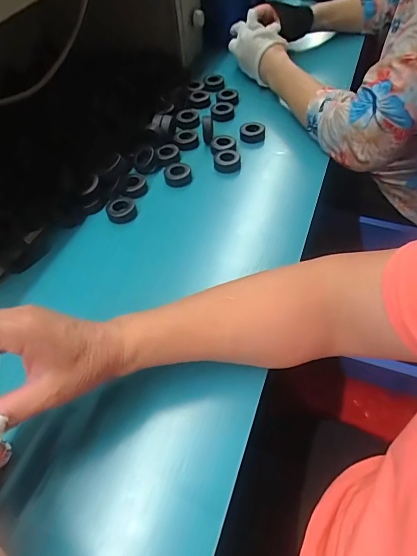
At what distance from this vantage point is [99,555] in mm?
319

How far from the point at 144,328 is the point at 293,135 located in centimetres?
42.7

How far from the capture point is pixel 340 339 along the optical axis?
32.2cm

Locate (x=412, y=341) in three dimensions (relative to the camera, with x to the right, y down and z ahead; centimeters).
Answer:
(14.5, 4.5, 27.9)

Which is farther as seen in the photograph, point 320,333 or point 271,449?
point 271,449

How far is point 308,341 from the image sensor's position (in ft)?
1.075

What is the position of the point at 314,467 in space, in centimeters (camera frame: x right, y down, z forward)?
(13.6, 24.3, 50.4)

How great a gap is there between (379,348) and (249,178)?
31.7 centimetres

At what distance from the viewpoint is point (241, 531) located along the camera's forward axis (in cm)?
50.2

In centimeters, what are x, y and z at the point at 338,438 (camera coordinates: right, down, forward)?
(16.4, 20.3, 49.8)

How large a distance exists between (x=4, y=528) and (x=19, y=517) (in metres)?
0.012

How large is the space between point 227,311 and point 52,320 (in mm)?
135

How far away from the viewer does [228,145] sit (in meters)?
0.578

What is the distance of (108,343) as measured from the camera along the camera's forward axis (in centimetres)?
29.9

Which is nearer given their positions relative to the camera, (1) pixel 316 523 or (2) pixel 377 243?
(1) pixel 316 523

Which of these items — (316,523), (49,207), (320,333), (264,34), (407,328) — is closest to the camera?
(407,328)

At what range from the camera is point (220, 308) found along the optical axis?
1.076ft

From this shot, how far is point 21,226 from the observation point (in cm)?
47.3

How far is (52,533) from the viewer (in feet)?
1.039

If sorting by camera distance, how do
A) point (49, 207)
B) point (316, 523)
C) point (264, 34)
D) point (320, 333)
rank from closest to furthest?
1. point (320, 333)
2. point (316, 523)
3. point (49, 207)
4. point (264, 34)

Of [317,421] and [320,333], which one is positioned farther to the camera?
[317,421]

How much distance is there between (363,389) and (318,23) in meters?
0.927

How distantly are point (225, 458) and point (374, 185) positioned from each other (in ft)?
1.882
